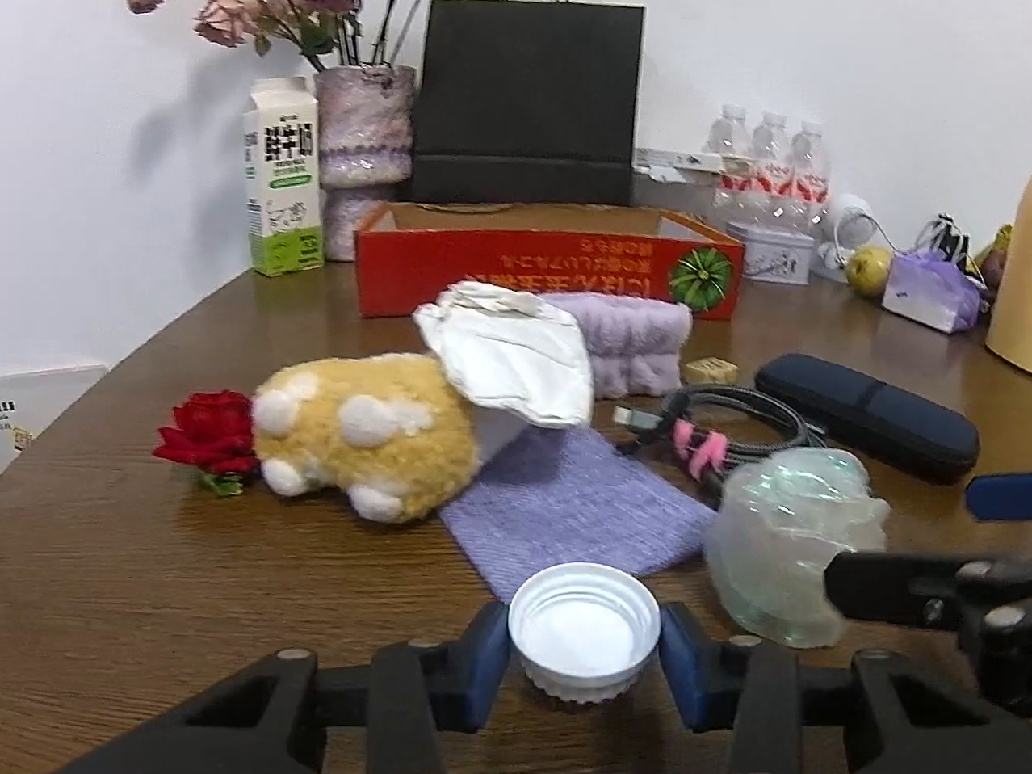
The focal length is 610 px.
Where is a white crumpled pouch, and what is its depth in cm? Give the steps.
Position in the image: (509, 363)
Edges: (412, 318), (593, 380)
Apparent span = sqrt((593 - 412)^2 + (380 - 318)^2) = 191 px
Actual span: about 7.9 cm
Depth = focal length * actual span / apparent span = 610 * 7.9 / 191 = 25.2 cm
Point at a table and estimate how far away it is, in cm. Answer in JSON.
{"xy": [106, 577], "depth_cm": 17.9}
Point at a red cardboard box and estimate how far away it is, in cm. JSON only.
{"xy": [546, 270], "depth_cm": 46.2}
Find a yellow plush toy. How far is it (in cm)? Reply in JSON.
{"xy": [364, 439], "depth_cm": 19.7}
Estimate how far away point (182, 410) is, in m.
0.230
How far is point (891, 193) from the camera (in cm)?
79.6
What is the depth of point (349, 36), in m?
0.511
